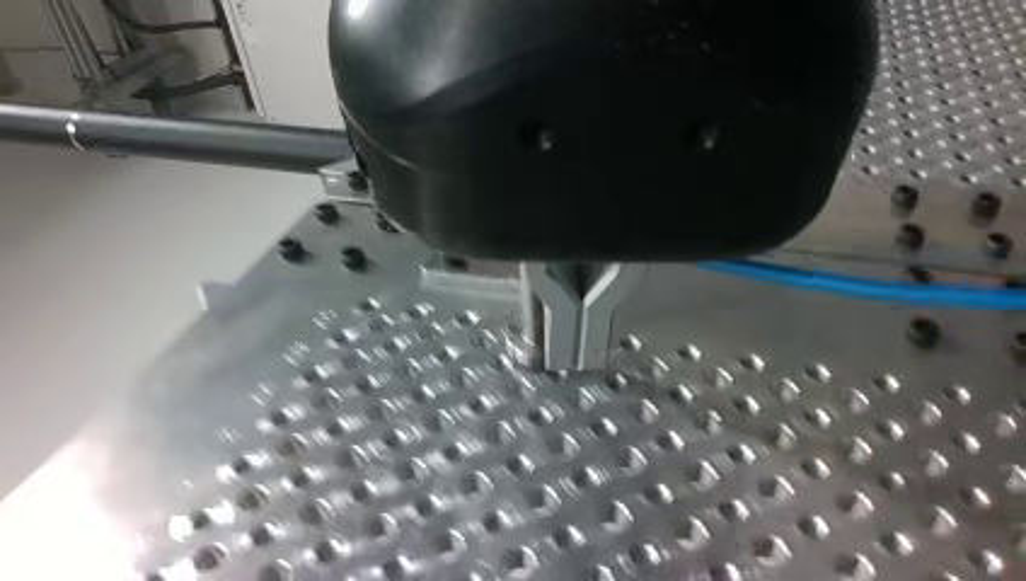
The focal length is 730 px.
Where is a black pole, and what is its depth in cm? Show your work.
Position in the image: (284, 148)
Endpoints: (174, 159), (177, 120)
Size in the image = sqrt((177 - 174)^2 + (159 - 120)^2) = 39 px
Real size: about 2.5 cm
Distance = focal length * real size / size in the image = 730 * 2.5 / 39 = 46.8 cm
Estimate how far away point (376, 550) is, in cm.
19.8
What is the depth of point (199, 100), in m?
2.066
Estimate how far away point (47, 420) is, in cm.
121.6
